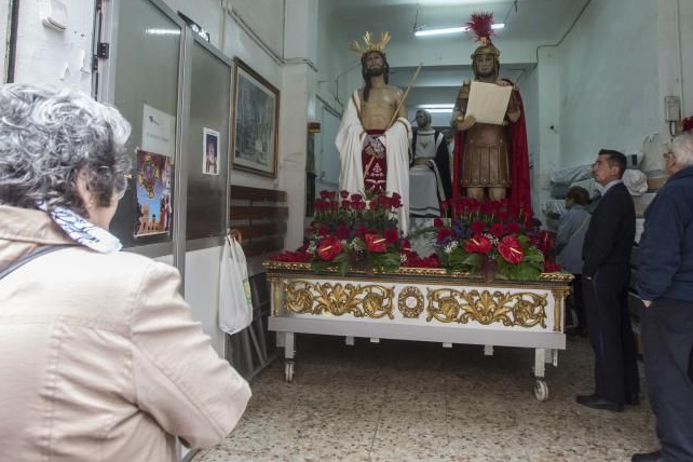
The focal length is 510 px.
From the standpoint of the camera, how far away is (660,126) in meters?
4.14

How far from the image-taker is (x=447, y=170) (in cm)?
673

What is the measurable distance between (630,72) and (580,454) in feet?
12.7

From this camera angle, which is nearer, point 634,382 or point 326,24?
point 634,382

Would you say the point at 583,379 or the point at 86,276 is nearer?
the point at 86,276

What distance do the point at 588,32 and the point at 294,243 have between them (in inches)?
184

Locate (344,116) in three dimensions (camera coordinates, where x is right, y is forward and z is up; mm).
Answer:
(-13, 4462, 1028)

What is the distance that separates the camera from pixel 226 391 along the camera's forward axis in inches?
29.8

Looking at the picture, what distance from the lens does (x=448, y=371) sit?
367 cm

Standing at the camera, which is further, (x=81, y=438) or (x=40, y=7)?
(x=40, y=7)

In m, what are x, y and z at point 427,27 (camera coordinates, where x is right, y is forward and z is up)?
(1.22, 7.39, 3.05)

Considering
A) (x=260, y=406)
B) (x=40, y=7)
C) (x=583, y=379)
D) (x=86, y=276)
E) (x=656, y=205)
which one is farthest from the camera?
(x=583, y=379)

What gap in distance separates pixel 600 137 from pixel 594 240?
3420 millimetres

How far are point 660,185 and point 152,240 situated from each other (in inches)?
159

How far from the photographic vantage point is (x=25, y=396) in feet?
2.06

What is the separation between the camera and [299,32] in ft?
15.7

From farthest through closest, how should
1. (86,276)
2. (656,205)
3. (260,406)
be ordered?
1. (260,406)
2. (656,205)
3. (86,276)

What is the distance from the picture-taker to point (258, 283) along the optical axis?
13.5 ft

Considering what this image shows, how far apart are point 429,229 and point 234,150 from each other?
58.3 inches

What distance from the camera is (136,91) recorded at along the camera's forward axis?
1.88 meters

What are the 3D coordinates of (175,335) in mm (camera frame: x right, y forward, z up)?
(-228, 702, -137)

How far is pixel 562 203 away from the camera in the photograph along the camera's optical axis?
6.96 meters

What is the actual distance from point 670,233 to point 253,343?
263cm
